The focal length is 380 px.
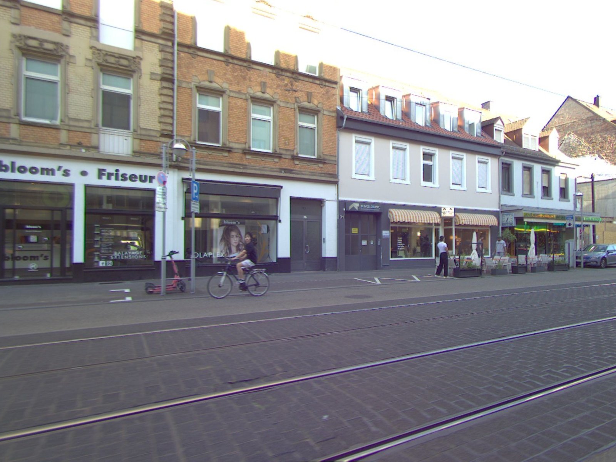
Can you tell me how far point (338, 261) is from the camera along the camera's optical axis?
61.2 ft

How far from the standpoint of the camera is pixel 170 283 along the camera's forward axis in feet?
38.5

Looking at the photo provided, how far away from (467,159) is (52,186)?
69.5 feet

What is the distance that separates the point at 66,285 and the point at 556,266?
22.5 metres

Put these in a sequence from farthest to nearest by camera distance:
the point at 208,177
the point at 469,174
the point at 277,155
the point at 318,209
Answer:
the point at 469,174 > the point at 318,209 > the point at 277,155 > the point at 208,177

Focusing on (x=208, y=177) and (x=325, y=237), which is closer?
(x=208, y=177)

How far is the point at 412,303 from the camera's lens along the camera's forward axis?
321 inches

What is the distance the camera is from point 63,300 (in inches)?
403

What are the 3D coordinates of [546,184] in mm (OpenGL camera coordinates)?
(17665, 3289, -27012)

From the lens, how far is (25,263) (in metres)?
15.8

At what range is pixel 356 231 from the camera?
22033 mm

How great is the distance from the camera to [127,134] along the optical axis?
1464 cm

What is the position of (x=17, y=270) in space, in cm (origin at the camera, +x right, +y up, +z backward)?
(-1135, -149, -1564)

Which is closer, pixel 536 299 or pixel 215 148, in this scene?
pixel 536 299

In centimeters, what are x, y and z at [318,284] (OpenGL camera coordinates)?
(40, -181, -1333)

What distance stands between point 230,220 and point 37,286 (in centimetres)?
709

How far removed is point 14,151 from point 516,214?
26724 mm

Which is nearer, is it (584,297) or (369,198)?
(584,297)

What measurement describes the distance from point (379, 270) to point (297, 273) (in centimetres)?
433

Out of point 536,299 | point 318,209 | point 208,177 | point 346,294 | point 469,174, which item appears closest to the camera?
point 536,299

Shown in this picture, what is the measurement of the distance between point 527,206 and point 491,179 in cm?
271

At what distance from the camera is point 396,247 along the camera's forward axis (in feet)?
71.5

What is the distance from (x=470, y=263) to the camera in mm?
17093
